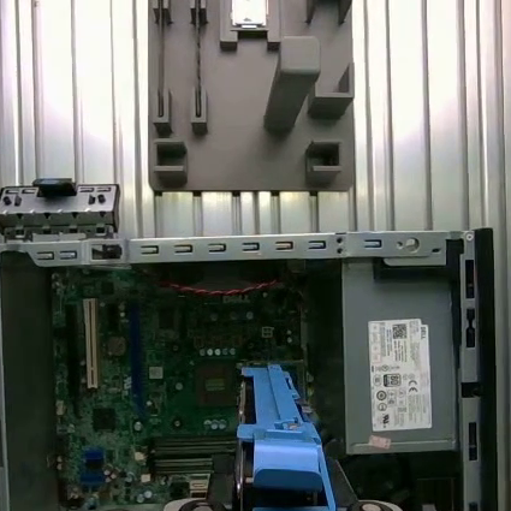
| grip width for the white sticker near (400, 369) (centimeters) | 4.2 |
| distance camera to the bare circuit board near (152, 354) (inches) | 18.3 |
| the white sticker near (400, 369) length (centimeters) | 7.7 |
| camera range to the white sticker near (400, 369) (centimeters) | 33.2 |
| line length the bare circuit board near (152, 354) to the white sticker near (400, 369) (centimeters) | 24.0 |
